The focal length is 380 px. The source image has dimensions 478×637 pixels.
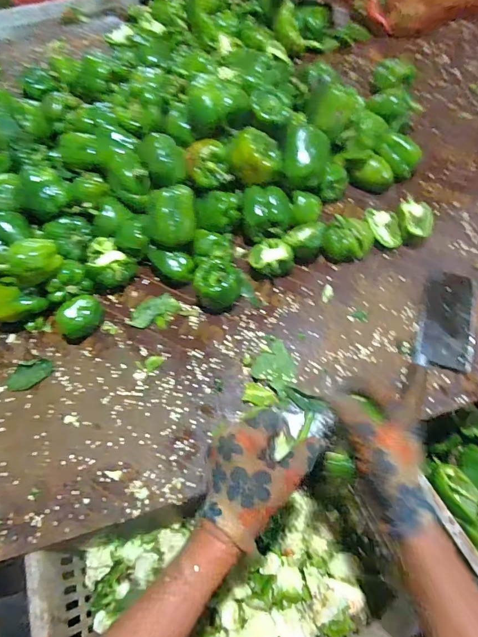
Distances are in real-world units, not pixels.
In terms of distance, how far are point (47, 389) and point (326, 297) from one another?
404mm

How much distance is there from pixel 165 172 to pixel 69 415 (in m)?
0.356

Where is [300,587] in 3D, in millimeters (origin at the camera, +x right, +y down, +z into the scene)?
(75, 324, 456)

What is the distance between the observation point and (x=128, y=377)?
1.700 ft

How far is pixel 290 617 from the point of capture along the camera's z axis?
1.533 feet

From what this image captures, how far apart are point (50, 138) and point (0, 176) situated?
117mm

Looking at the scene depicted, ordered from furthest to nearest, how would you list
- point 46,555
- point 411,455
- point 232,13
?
point 232,13 > point 46,555 > point 411,455

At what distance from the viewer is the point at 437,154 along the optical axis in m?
0.644

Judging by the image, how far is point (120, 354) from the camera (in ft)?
1.749

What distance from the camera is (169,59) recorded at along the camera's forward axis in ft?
2.414

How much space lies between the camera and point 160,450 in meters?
0.472

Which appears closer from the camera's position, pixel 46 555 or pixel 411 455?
pixel 411 455

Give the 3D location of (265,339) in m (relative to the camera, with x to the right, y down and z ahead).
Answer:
(0.037, 0.030, 0.524)

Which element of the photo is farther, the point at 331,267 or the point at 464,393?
the point at 331,267

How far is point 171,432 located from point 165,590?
200mm

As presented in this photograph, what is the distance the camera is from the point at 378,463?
1.015 feet

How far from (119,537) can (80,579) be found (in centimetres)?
6.9

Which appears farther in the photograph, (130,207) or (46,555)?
(130,207)

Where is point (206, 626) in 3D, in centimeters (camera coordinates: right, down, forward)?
(-3.8, 36.8, 45.6)

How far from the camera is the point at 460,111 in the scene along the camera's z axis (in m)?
0.692

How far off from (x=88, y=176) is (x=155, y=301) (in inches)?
9.38

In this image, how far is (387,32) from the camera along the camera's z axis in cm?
78.6

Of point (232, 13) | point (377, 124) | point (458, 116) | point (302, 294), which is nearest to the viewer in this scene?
point (302, 294)
